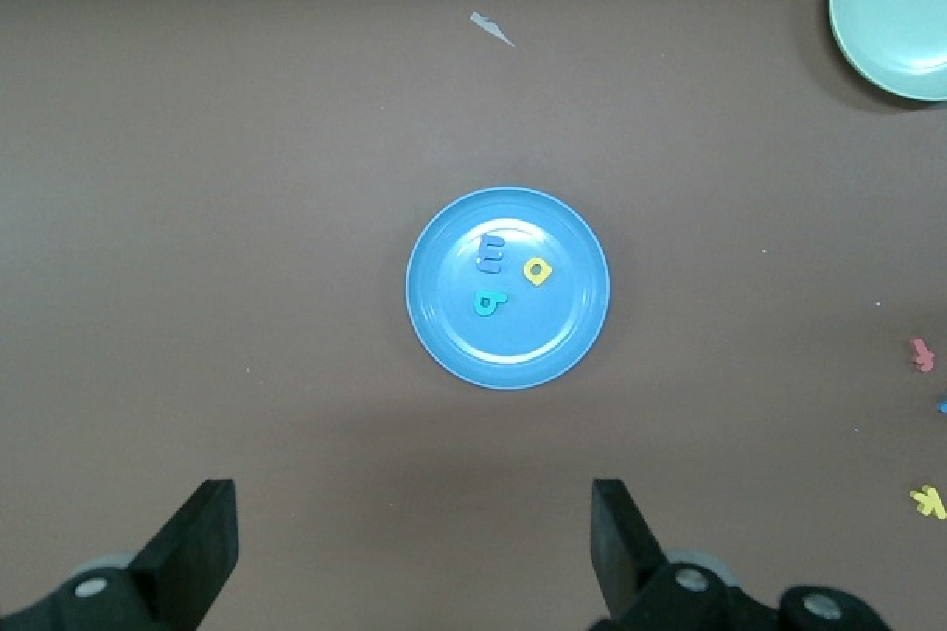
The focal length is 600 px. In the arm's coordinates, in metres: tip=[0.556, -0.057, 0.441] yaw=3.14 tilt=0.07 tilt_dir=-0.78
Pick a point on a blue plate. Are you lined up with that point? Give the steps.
Blue plate: at (566, 328)
Where the gripper would land: (468, 310)
Gap right in the image ≈ 0.097 m
Gap up in the image ≈ -0.019 m
Image right, in the arm's axes = (cos(yaw), sin(yaw)) = (cos(3.14), sin(3.14)) = (-1.000, 0.002)
Image up, in the arm's axes = (-sin(yaw), cos(yaw)) = (-0.002, -1.000)
Move = gap right × image right + gap up × image up = 0.097 × (-1.000, 0.002) + (-0.019) × (-0.002, -1.000) = (-0.097, 0.019) m
Goal = tip + move = (0.556, -0.057) + (-0.097, 0.019) = (0.459, -0.038) m
Length of the move = √((-0.097)² + 0.019²) = 0.099 m
Lined up (within 0.02 m)? 0.099 ≥ 0.02, so no
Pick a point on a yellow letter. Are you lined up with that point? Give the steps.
Yellow letter: at (538, 272)
Where the gripper would land: (468, 310)
Gap right in the image ≈ 0.071 m
Gap up in the image ≈ 0.037 m
Image right, in the arm's axes = (cos(yaw), sin(yaw)) = (cos(3.14), sin(3.14)) = (-1.000, 0.002)
Image up, in the arm's axes = (-sin(yaw), cos(yaw)) = (-0.002, -1.000)
Move = gap right × image right + gap up × image up = 0.071 × (-1.000, 0.002) + 0.037 × (-0.002, -1.000) = (-0.071, -0.037) m
Goal = tip + move = (0.556, -0.057) + (-0.071, -0.037) = (0.485, -0.094) m
Length of the move = √((-0.071)² + (-0.037)²) = 0.080 m
Lined up (within 0.02 m)? 0.080 ≥ 0.02, so no
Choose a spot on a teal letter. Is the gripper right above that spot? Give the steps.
Teal letter: at (489, 302)
Where the gripper would land: (468, 310)
Gap right in the image ≈ 0.021 m
Gap up in the image ≈ 0.008 m
Image right, in the arm's axes = (cos(yaw), sin(yaw)) = (cos(3.14), sin(3.14)) = (-1.000, 0.002)
Image up, in the arm's axes = (-sin(yaw), cos(yaw)) = (-0.002, -1.000)
Move = gap right × image right + gap up × image up = 0.021 × (-1.000, 0.002) + 0.008 × (-0.002, -1.000) = (-0.021, -0.008) m
Goal = tip + move = (0.556, -0.057) + (-0.021, -0.008) = (0.535, -0.065) m
Length of the move = √((-0.021)² + (-0.008)²) = 0.022 m
Lined up (within 0.02 m)? 0.022 ≥ 0.02, so no
